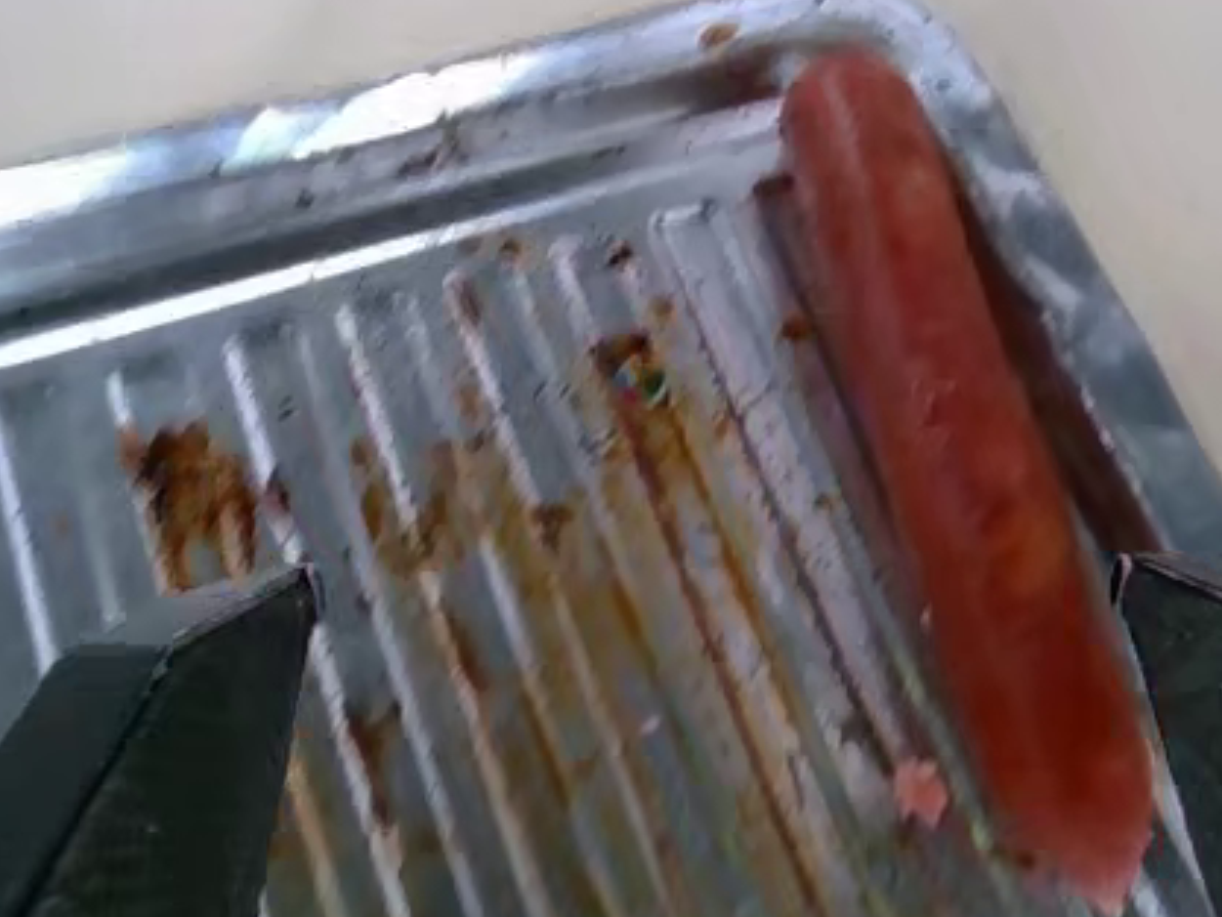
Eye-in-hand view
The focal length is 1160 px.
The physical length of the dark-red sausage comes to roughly 0.11 meters.
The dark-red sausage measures 0.02 meters across.
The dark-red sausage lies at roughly 0.13 meters from the camera.
